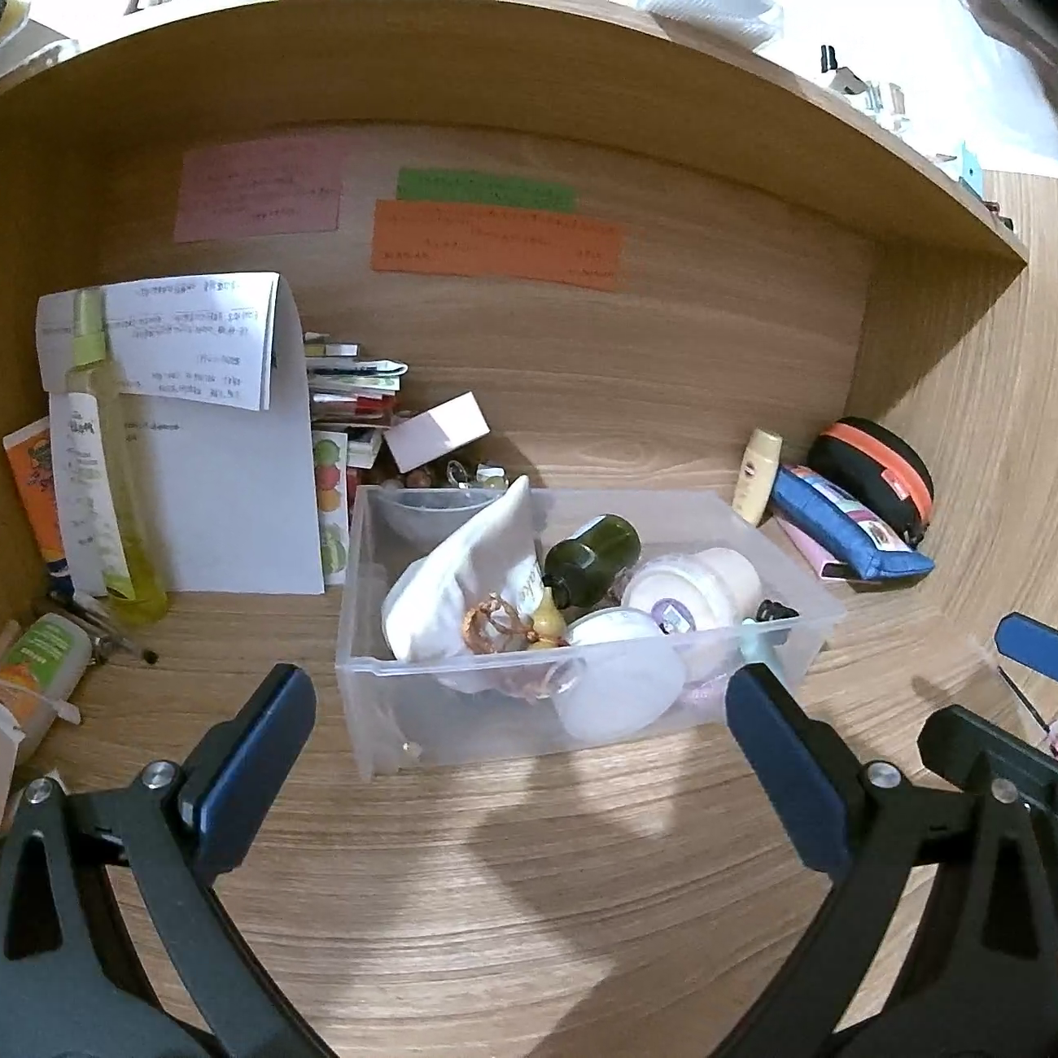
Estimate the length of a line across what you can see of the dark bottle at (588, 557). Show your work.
Real span ≈ 3.6 cm
Endpoints: (574, 535), (609, 589)
Span in pixels = √((609 - 574)² + (589 - 535)²) = 64 px
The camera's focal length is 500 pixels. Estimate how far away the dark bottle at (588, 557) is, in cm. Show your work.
Distance from the camera = focal length × real span / span in pixels = 500 × 3.6 / 64 = 28.1 cm
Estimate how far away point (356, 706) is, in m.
0.18
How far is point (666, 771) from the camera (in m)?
0.22
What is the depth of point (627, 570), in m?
0.30
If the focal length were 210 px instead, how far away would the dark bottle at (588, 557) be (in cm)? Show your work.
Distance from the camera = focal length × real span / span in pixels = 210 × 3.6 / 64 = 11.8 cm
